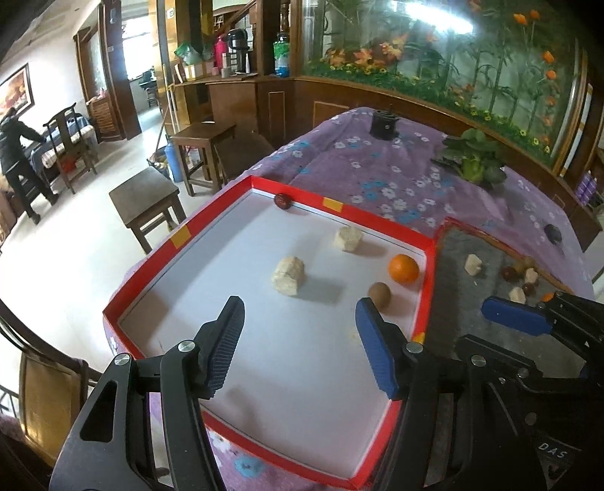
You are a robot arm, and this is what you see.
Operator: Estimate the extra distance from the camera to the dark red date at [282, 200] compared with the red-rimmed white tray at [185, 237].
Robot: 52mm
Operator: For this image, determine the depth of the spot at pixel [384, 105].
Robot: 1077mm
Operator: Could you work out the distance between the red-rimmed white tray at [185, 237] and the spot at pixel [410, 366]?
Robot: 248mm
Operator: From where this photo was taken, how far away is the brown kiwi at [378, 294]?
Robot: 199mm
